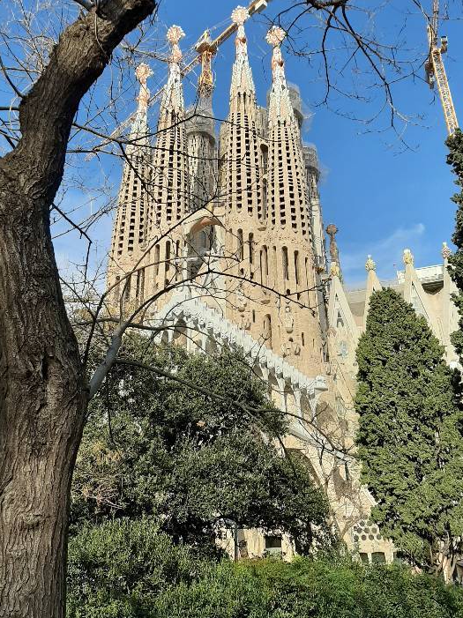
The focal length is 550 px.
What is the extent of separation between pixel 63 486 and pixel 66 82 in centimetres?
156

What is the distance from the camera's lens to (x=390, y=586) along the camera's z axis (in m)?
8.07

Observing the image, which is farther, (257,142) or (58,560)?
(257,142)

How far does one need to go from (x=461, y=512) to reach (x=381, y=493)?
1.61m

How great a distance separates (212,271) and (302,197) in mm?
27643

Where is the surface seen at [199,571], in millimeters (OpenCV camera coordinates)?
(-439, 3627, 7817)

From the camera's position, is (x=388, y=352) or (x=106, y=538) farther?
(x=388, y=352)

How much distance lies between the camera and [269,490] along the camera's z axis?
11061 millimetres

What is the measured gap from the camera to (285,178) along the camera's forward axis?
1183 inches

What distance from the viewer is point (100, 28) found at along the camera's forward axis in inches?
89.9

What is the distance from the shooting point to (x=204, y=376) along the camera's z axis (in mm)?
11944

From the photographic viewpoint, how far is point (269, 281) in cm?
2722

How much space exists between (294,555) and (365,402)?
449cm

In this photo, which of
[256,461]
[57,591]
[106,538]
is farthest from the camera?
[256,461]

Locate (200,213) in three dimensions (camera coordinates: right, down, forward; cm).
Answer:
(-169, -523, 3011)

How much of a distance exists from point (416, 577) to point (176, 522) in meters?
4.24

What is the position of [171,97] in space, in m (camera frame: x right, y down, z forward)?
(-0.55, -1.93, 4.96)

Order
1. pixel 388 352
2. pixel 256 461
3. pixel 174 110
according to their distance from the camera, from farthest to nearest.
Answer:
pixel 388 352, pixel 256 461, pixel 174 110

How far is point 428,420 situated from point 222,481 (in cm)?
483

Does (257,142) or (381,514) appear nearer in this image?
(381,514)

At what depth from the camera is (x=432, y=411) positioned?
12029 millimetres

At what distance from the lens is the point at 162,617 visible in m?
6.16

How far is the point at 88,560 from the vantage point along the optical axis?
287 inches
